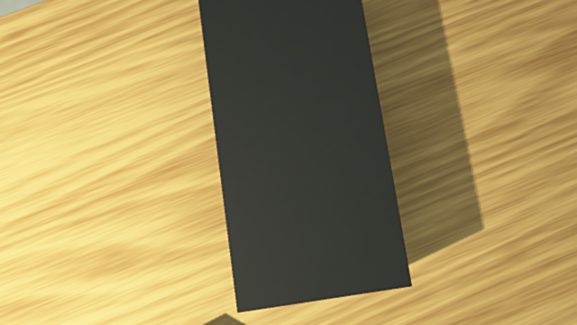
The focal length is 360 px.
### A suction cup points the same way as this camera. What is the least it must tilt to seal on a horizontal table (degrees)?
Around 6 degrees.

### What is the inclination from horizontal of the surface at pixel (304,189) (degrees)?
Around 0 degrees.

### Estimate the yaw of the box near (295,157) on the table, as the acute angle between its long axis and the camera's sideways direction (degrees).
Around 82 degrees.

